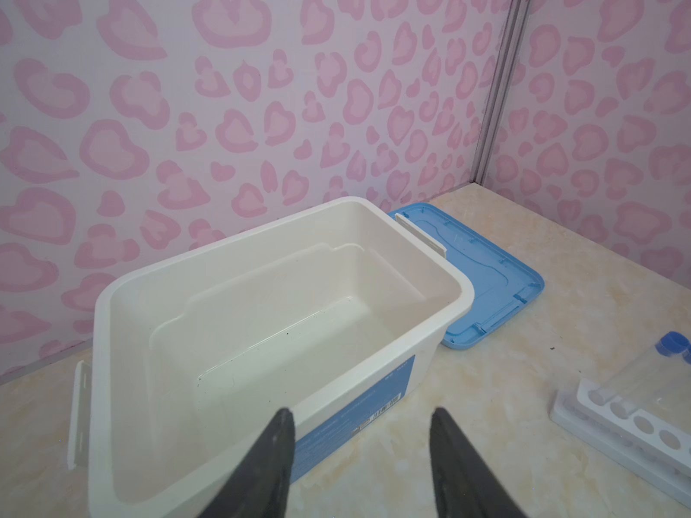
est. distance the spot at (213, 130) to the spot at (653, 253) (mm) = 860
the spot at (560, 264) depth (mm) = 549
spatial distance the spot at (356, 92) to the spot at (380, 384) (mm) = 475
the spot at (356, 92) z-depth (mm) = 535
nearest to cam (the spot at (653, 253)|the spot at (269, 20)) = spot at (269, 20)
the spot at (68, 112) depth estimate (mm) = 361
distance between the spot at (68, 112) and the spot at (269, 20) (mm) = 276
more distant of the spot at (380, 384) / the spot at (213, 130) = spot at (213, 130)
